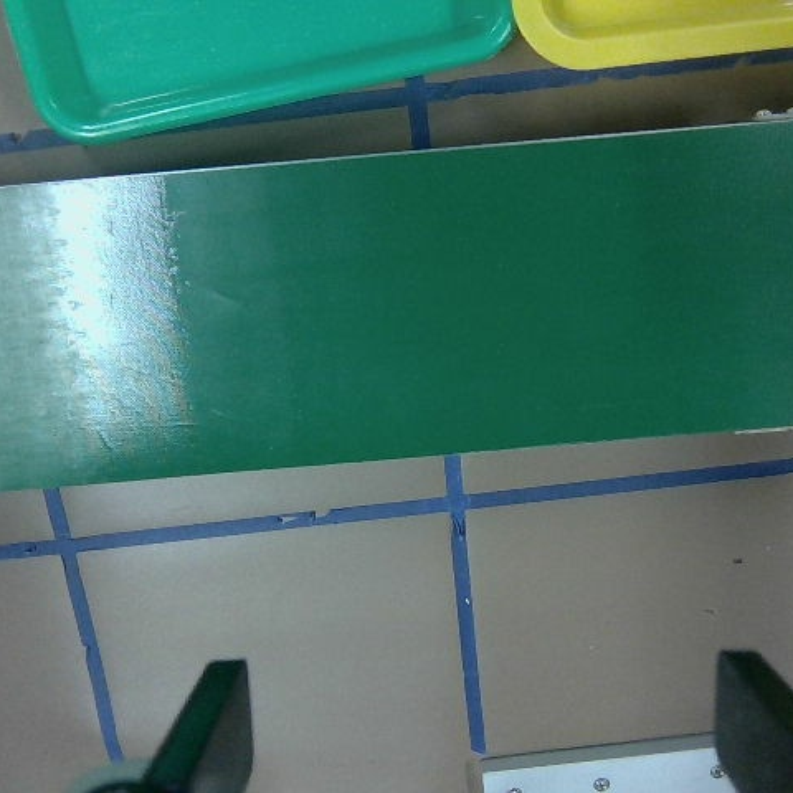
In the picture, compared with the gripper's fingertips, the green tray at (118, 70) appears higher.
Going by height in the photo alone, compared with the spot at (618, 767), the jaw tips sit higher.
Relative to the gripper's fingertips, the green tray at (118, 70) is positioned 17.3 cm left, 20.2 cm up and 26.8 cm forward.
